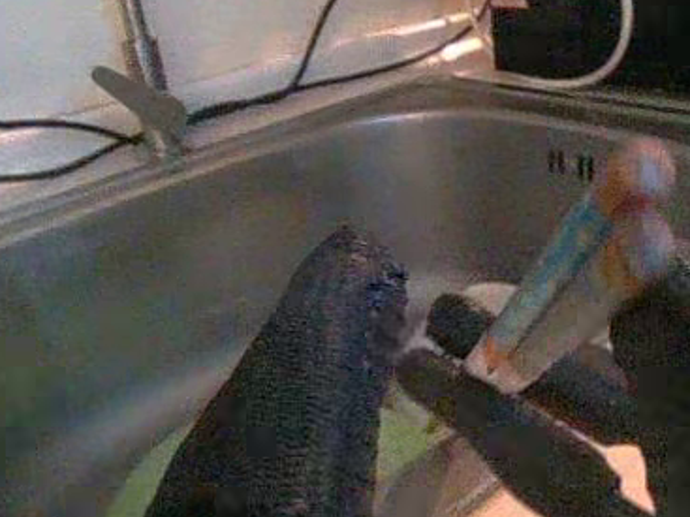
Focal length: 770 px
<question>How far off is the stick at pixel (x=568, y=282) from whoever took this picture?</question>
<answer>around 0.09 metres</answer>
